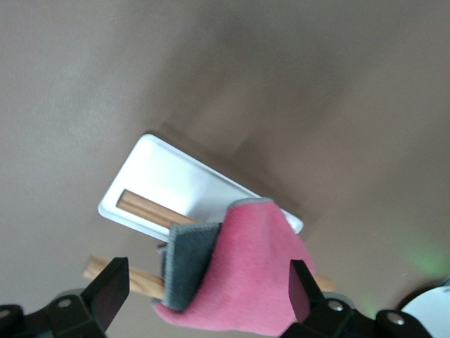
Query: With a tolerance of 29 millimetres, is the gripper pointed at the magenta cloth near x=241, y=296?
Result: No.
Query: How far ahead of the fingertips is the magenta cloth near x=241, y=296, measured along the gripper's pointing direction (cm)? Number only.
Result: 4
